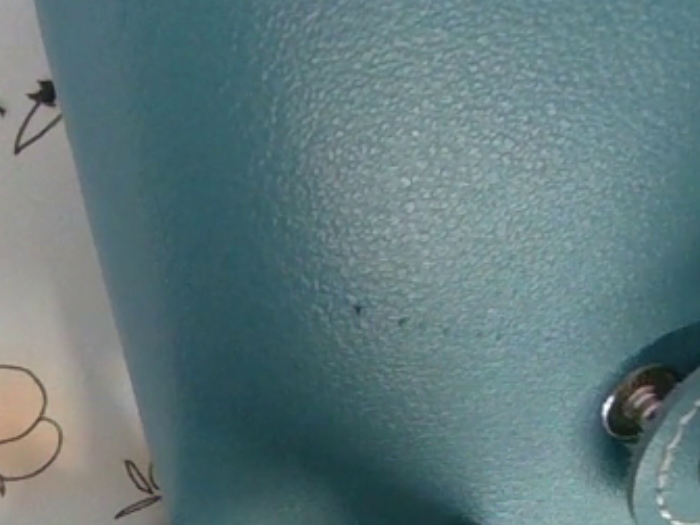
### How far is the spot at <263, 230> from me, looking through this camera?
69 mm.

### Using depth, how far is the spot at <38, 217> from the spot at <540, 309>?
45 mm.

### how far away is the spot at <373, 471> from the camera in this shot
84 mm.

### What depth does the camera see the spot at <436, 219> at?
74 mm.

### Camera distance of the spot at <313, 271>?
72 mm.

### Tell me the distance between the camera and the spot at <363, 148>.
69 mm.

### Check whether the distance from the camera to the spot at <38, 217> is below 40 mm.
Nope.

